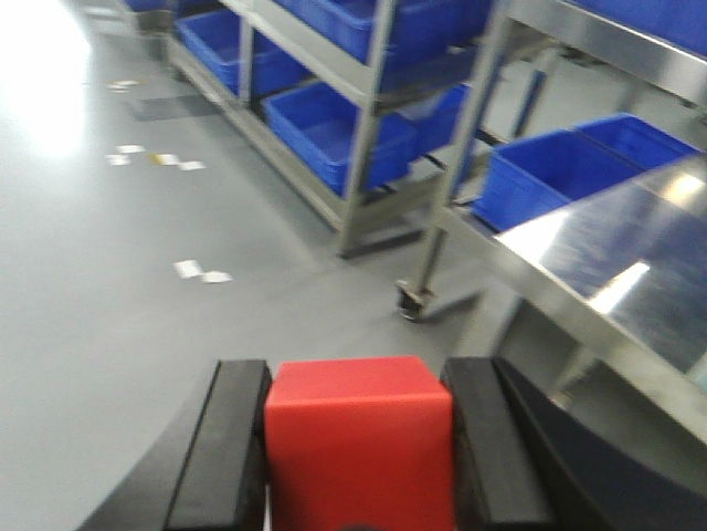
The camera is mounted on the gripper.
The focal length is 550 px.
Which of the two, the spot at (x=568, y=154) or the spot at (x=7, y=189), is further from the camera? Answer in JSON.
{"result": "spot at (x=7, y=189)"}

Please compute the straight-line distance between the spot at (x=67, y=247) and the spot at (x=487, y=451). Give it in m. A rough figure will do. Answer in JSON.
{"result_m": 1.7}

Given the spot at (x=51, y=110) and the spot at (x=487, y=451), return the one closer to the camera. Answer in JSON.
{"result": "spot at (x=487, y=451)"}

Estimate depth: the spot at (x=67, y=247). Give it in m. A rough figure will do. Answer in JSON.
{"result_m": 1.5}

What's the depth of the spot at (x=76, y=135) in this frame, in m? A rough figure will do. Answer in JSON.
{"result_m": 2.0}

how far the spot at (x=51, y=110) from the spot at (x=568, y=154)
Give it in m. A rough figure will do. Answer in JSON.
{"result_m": 1.8}

